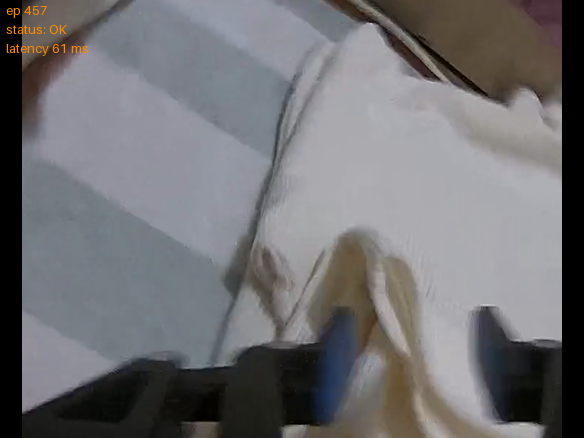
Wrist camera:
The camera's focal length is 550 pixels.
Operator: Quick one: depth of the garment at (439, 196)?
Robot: roughly 32.1 centimetres
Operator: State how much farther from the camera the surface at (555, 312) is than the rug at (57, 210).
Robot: roughly 10.8 centimetres
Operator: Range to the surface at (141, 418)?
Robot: roughly 7.9 centimetres
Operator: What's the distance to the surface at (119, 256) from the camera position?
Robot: roughly 22.1 centimetres
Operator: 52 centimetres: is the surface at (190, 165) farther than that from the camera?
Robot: no
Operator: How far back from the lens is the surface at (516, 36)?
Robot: roughly 41.1 centimetres
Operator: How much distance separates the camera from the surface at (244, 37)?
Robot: roughly 32.2 centimetres
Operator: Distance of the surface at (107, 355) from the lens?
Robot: roughly 19.9 centimetres
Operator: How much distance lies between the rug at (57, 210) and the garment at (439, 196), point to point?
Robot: roughly 21.5 centimetres
